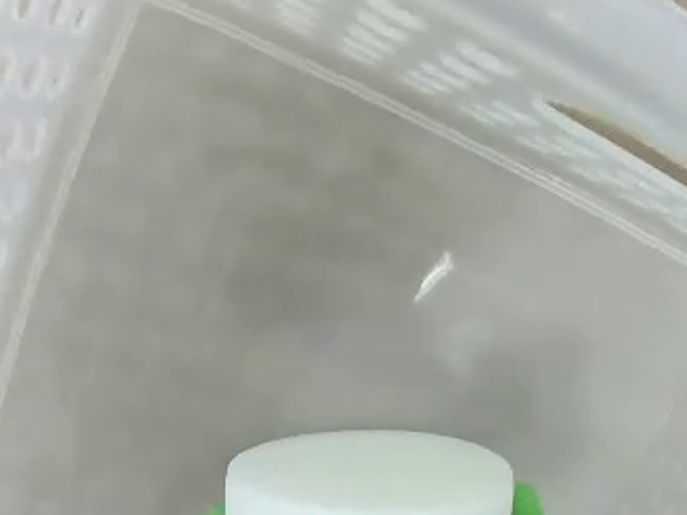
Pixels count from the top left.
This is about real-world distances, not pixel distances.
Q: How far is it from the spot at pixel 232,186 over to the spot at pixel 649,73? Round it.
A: about 9cm
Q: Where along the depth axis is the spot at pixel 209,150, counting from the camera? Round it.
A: about 15cm
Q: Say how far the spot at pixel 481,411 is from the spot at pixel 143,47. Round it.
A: about 10cm
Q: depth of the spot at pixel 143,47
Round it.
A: about 14cm
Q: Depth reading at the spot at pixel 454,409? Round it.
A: about 16cm
